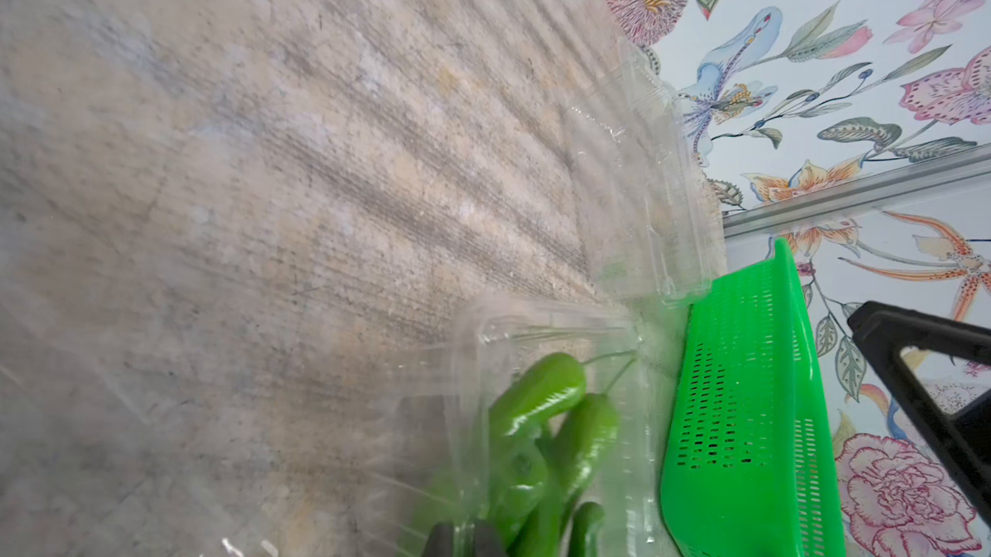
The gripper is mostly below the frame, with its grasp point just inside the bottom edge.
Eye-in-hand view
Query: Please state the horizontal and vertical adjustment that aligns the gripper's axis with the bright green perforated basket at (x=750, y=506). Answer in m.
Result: 0.195 m to the right, 0.145 m down.
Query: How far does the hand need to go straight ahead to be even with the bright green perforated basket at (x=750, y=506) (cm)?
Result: About 13.0 cm.
